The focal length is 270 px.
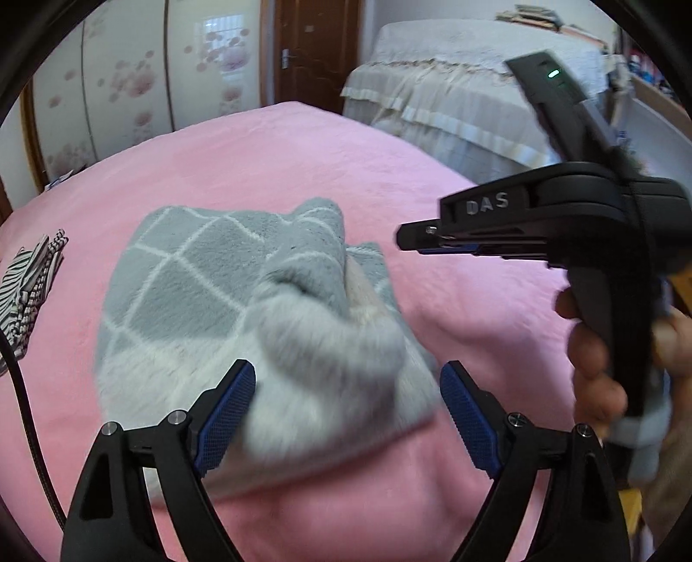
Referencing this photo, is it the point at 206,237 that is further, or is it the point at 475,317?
the point at 475,317

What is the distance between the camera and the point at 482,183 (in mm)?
922

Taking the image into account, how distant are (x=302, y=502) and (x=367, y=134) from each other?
30.38 inches

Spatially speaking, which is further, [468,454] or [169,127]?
[169,127]

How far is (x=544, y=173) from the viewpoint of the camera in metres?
0.069

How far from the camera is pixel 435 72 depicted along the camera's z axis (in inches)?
34.96

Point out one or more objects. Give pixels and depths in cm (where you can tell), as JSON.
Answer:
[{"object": "lace-covered bed", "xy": [454, 86]}, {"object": "black cable", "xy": [26, 410]}, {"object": "grey fleece garment", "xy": [207, 281], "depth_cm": 17.4}, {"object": "pink bed", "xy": [259, 173], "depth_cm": 44.0}]

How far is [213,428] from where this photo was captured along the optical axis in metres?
0.068

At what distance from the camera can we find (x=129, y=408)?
0.106 meters

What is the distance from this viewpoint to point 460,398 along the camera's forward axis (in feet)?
0.285

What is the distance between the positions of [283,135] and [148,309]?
26.16 inches

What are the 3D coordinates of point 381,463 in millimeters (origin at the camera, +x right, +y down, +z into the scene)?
(24, 112, 148)

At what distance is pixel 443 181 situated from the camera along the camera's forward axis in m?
0.449

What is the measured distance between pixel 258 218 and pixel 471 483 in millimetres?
276

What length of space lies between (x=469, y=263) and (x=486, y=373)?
0.139 m

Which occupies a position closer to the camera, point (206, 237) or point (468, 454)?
point (468, 454)

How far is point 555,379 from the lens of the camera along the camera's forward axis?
0.187 meters

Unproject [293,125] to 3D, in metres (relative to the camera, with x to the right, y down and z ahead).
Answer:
(-0.170, -0.544, 0.730)
